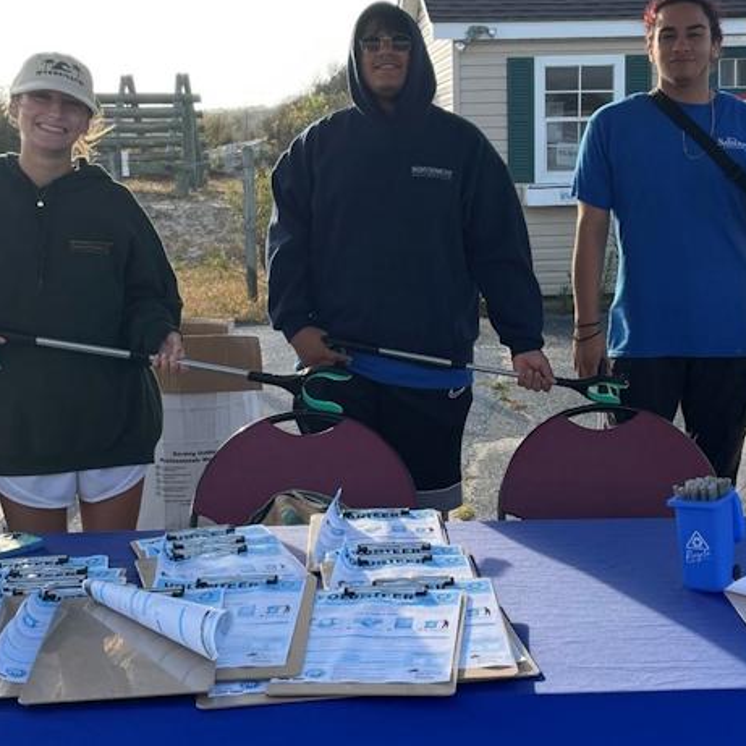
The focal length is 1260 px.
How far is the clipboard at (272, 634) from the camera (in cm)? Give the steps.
Edges: (265, 585), (265, 680)
True size ~ 13.0 cm
Apparent size = 680 - 585 = 95 px
Depth = focal length * true size / apparent size = 1260 * 13.0 / 95 = 172.4 cm
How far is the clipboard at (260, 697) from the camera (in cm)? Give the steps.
Edges: (197, 708), (321, 698)
True size ~ 16.3 cm
Apparent size = sqrt((321 - 197)**2 + (708 - 698)**2) = 124 px
Depth = focal length * true size / apparent size = 1260 * 16.3 / 124 = 165.6 cm
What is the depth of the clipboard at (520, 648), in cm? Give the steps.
Edges: (459, 673), (541, 673)
True size ~ 11.2 cm
Apparent size = 541 - 459 = 82 px
Depth = focal length * true size / apparent size = 1260 * 11.2 / 82 = 172.1 cm
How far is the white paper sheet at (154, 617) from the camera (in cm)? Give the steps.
Edges: (83, 583), (226, 632)
True size ~ 21.5 cm
Apparent size = sqrt((226 - 83)**2 + (632 - 583)**2) = 151 px
Depth = focal length * true size / apparent size = 1260 * 21.5 / 151 = 179.4 cm
